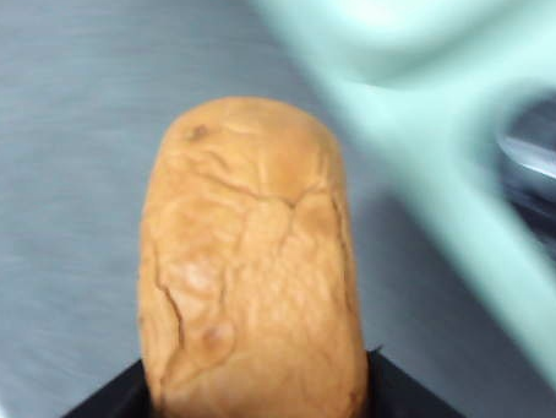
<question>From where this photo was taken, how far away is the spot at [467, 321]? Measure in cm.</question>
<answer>24.4 cm, roughly.</answer>
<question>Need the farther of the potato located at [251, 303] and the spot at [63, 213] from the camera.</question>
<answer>The spot at [63, 213] sits farther back.</answer>
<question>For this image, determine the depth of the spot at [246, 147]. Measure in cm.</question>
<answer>Depth: 10.8 cm.</answer>
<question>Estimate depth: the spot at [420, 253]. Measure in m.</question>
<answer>Its depth is about 0.250 m.</answer>
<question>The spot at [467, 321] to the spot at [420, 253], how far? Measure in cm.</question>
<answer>About 3.6 cm, straight-line.</answer>
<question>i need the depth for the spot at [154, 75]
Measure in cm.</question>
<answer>Its depth is about 28.0 cm.</answer>
